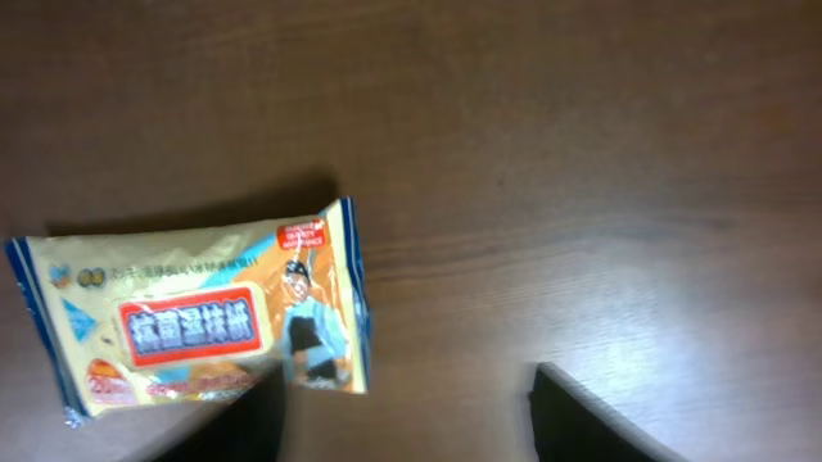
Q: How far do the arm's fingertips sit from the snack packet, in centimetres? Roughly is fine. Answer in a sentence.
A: The straight-line distance between the gripper tips and the snack packet is 23 cm.
